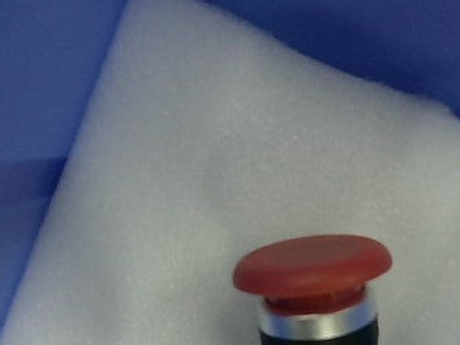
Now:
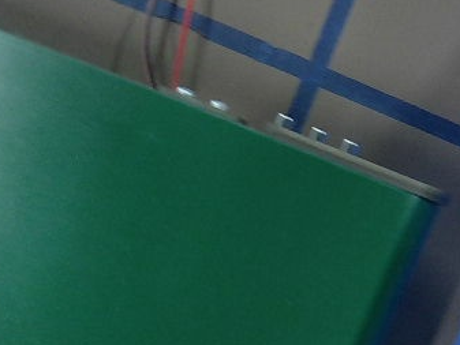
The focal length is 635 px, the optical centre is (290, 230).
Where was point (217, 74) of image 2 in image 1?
out of view
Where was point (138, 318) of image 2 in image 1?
out of view
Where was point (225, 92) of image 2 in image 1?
out of view
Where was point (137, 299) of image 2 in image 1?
out of view
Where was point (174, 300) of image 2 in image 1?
out of view
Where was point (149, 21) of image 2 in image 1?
out of view
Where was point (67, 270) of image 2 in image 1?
out of view
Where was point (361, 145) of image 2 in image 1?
out of view
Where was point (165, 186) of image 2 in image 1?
out of view
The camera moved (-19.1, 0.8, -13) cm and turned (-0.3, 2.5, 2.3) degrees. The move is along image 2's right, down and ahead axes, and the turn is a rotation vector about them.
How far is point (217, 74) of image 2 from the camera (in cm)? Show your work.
In image 1: out of view, so can't triangulate
Depth by eye ≈ 31.5 cm
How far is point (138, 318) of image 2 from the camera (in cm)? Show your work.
In image 1: out of view, so can't triangulate
Depth by eye ≈ 25.8 cm
